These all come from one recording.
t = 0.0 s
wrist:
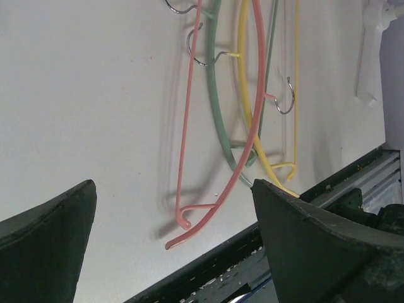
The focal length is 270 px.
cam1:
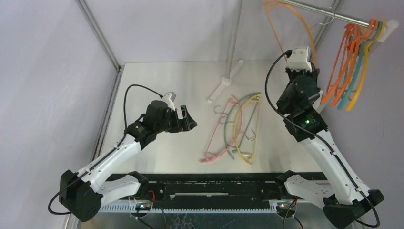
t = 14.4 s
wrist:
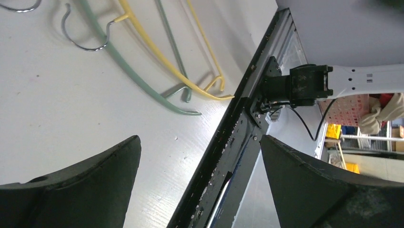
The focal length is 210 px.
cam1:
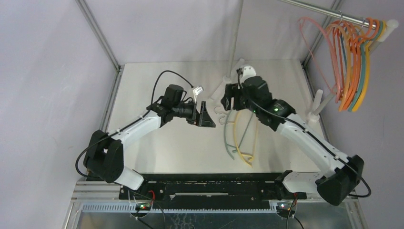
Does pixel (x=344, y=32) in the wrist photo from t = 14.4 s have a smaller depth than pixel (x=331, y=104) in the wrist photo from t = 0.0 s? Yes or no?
No.
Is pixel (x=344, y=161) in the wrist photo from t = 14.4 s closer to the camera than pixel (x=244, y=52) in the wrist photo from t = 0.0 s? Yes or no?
No.
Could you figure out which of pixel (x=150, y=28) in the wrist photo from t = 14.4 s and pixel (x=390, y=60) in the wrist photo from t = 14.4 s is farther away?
pixel (x=390, y=60) in the wrist photo from t = 14.4 s
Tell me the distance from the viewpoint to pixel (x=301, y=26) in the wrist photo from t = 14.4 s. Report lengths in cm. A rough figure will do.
68
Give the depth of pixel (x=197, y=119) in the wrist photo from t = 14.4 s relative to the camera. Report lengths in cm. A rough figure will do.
37
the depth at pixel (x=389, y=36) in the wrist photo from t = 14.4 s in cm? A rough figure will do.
59
